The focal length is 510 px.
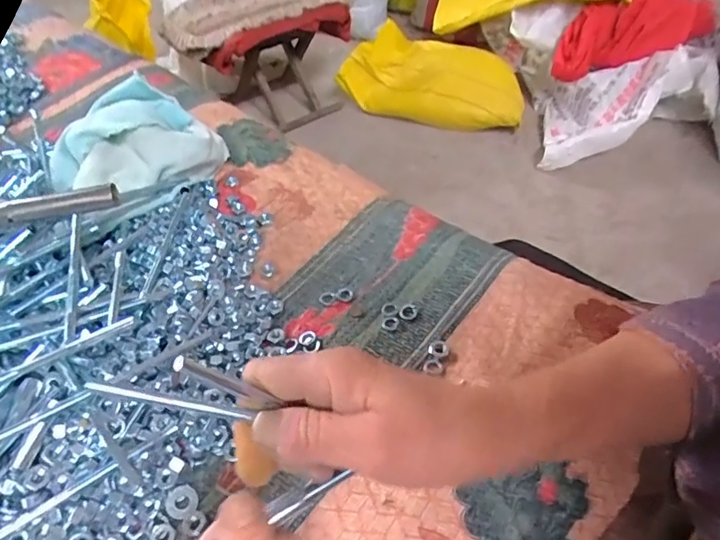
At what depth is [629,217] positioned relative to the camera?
1.295 m

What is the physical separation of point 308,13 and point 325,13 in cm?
4.6

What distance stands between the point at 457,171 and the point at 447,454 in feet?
3.913

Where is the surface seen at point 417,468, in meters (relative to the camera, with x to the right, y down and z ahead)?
(0.024, 0.083, 0.217)

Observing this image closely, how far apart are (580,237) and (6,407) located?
1.199 meters

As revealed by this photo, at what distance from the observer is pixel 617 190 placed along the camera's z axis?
1331 millimetres

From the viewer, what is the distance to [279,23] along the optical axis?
119.0cm

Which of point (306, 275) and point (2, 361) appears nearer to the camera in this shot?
point (2, 361)

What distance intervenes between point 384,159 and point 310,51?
458 millimetres

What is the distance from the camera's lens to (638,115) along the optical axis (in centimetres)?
149.4

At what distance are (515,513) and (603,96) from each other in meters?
1.533

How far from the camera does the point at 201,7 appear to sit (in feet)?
4.165

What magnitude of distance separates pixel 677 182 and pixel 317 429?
145.3 centimetres

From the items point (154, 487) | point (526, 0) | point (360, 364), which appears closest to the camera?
point (360, 364)

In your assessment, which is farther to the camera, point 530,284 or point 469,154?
point 469,154

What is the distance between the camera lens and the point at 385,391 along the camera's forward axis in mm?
225

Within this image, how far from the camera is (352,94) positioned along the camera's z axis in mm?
1461

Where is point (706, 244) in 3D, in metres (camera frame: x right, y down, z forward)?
(0.808, -0.060, 1.208)

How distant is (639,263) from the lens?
46.37 inches

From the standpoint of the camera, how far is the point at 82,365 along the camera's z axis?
0.344 meters

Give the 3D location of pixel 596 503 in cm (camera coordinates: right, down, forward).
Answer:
(15.3, 15.1, 33.7)

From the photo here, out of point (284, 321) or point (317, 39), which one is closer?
point (284, 321)

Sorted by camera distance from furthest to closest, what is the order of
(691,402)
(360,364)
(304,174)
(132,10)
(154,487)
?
(132,10), (304,174), (154,487), (691,402), (360,364)
